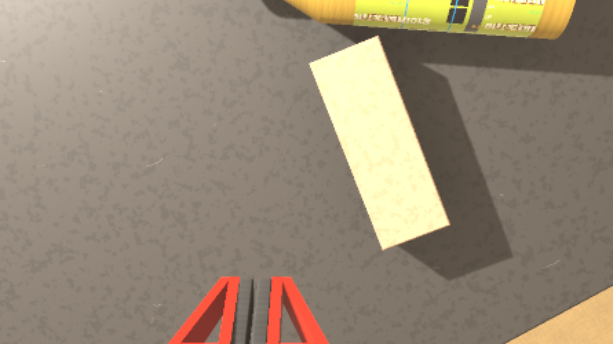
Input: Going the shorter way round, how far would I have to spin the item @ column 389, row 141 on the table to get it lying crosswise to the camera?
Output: 68 degrees.
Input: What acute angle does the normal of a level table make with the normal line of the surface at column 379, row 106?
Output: 0 degrees.
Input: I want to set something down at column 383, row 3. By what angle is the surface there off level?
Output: 42 degrees.
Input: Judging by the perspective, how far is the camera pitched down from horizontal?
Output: 81 degrees.
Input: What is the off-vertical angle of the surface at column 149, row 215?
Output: 90 degrees.
